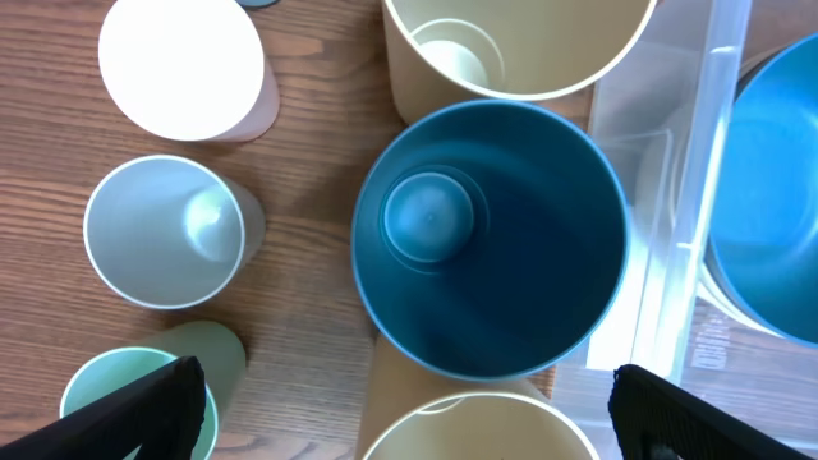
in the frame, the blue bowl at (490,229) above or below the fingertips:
Above
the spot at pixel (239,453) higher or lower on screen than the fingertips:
Lower
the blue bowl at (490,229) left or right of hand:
Right
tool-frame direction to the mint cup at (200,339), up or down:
Down
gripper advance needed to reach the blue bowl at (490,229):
17 cm
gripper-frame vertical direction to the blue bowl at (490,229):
Down
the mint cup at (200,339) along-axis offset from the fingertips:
12 cm
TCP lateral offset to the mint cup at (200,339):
Left: 12 cm
